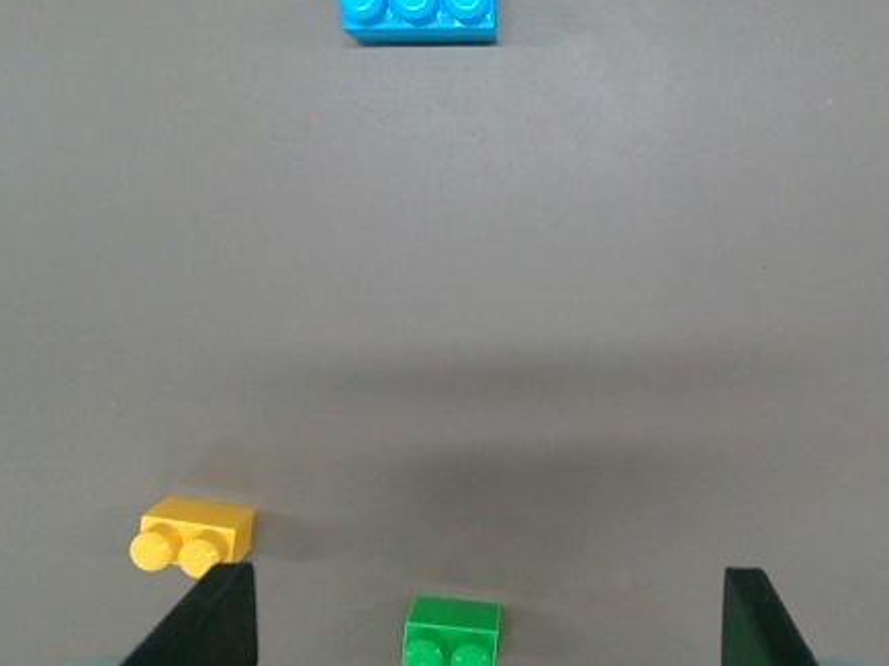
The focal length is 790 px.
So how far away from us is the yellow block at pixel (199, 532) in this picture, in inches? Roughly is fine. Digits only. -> 20
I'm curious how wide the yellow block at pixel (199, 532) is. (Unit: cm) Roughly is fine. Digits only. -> 7
